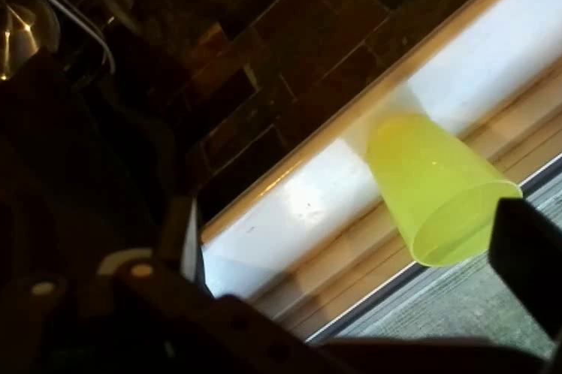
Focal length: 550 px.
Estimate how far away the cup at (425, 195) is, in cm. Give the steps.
Physical span ≈ 6.6 cm
Edges: (399, 230), (464, 145)
Span in pixels = √((464 - 399)² + (230 - 145)²) = 107 px
Distance from the camera = focal length · physical span / span in pixels = 550 · 6.6 / 107 = 33.9 cm
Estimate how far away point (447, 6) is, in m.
0.394
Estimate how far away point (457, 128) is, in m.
0.410
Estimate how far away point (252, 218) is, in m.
0.417
